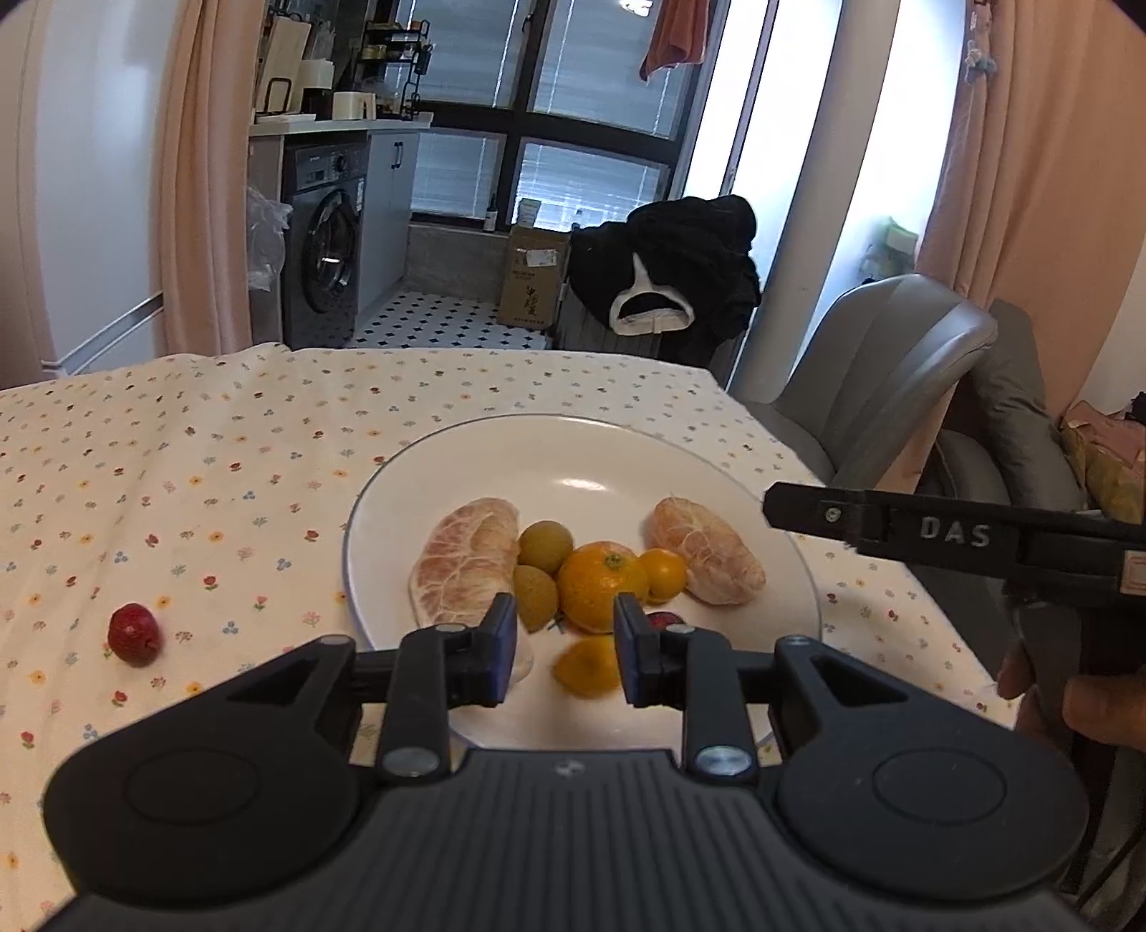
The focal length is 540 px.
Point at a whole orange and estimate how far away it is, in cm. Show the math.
Location: (599, 571)
Endpoints: (566, 616), (633, 552)
Size in the image = sqrt((633 - 566)^2 + (616 - 552)^2) = 93 px
Real size ≈ 3.9 cm
Depth = focal length * real size / size in the image = 540 * 3.9 / 93 = 22.6 cm
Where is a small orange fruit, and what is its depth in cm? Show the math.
Location: (666, 568)
Endpoints: (659, 548), (671, 599)
Size in the image = sqrt((671 - 659)^2 + (599 - 548)^2) = 52 px
Real size ≈ 2.4 cm
Depth = focal length * real size / size in the image = 540 * 2.4 / 52 = 24.9 cm
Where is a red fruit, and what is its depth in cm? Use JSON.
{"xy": [133, 632], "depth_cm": 15.3}
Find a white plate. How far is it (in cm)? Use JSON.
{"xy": [594, 477], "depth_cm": 29.4}
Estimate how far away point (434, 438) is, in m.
0.26
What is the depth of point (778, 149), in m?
1.25
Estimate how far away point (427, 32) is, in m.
1.90
